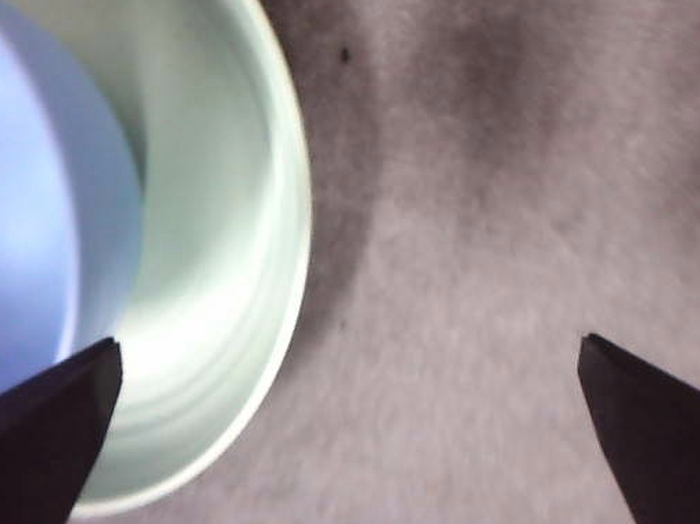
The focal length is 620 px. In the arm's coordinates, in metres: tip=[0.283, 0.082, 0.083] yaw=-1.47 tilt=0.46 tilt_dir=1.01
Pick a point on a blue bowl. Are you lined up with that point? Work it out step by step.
Blue bowl: at (20, 194)
Where the gripper would land: (424, 294)
Error right in the picture ≈ -0.131 m
Error up in the picture ≈ 0.023 m
Picture right, in the arm's axes = (cos(yaw), sin(yaw)) = (cos(-1.47), sin(-1.47)) = (0.101, -0.995)
Picture up, in the arm's axes = (-sin(yaw), cos(yaw)) = (0.995, 0.101)
Move = error right × picture right + error up × picture up = -0.131 × (0.101, -0.995) + 0.023 × (0.995, 0.101) = (0.010, 0.133) m
Target = tip + move = (0.283, 0.082) + (0.010, 0.133) = (0.293, 0.215) m
Distance to move = √(0.010² + 0.133²) = 0.133 m
Lined up (within 0.02 m)? 0.133 ≥ 0.02, so no
